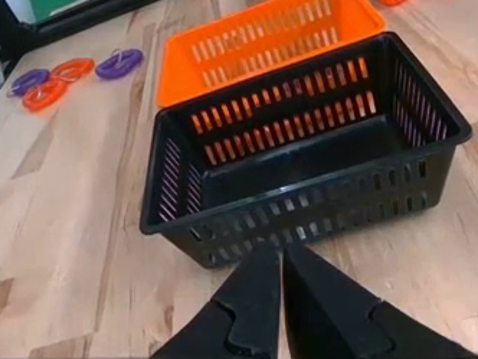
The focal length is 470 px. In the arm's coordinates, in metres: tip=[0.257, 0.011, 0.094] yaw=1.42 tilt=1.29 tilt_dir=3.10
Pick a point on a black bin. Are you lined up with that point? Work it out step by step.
Black bin: pixel (305, 154)
Going straight down, the gripper lands: below the image
Offset right in the image: about -0.001 m
Offset up in the image: about 0.174 m
Image right, in the arm's axes = (cos(yaw), sin(yaw)) = (cos(1.42), sin(1.42)) = (0.150, 0.989)
Image up, in the arm's axes = (-sin(yaw), cos(yaw)) = (-0.989, 0.150)
Move = offset right * image right + offset up * image up = -0.001 * (0.150, 0.989) + 0.174 * (-0.989, 0.150) = (-0.172, 0.025) m
Goal = tip + move = (0.257, 0.011) + (-0.172, 0.025) = (0.085, 0.036) m
Length of the move = sqrt((-0.172)^2 + 0.025^2) = 0.174 m
Lined up (within 0.02 m)? 0.174 >= 0.02, so no
